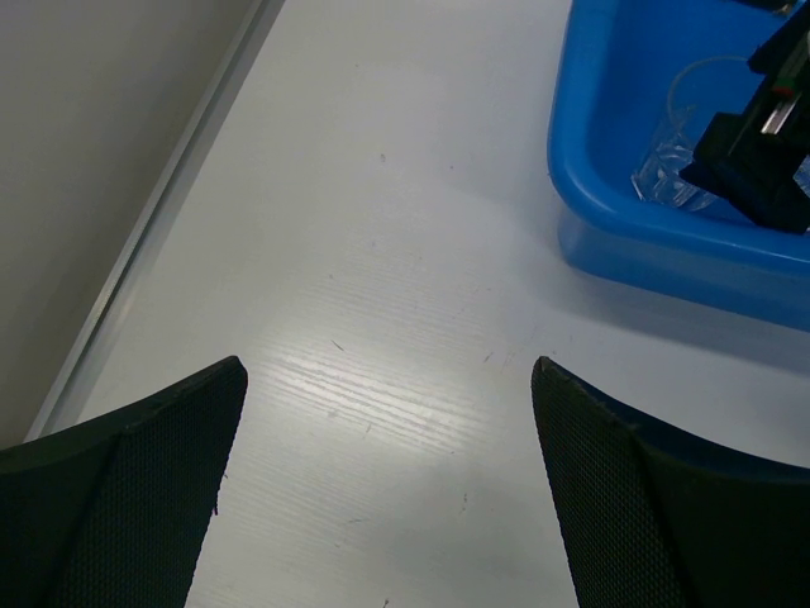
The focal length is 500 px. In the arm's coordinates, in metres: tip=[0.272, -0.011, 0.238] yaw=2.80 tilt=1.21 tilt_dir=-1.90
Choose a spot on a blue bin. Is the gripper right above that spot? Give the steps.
Blue bin: at (628, 47)
Spot straight below the gripper: (406, 430)
Error right in the image ≈ 0.198 m
Error up in the image ≈ 0.333 m
Image right, in the arm's axes = (cos(yaw), sin(yaw)) = (cos(2.80), sin(2.80)) = (-0.942, 0.335)
Image up, in the arm's axes = (-sin(yaw), cos(yaw)) = (-0.335, -0.942)
Move = error right × image right + error up × image up = 0.198 × (-0.942, 0.335) + 0.333 × (-0.335, -0.942) = (-0.298, -0.247) m
Goal = tip + move = (0.272, -0.011) + (-0.298, -0.247) = (-0.026, -0.258) m
Length of the move = √((-0.298)² + (-0.247)²) = 0.387 m
Lined up (within 0.02 m)? 0.387 ≥ 0.02, so no
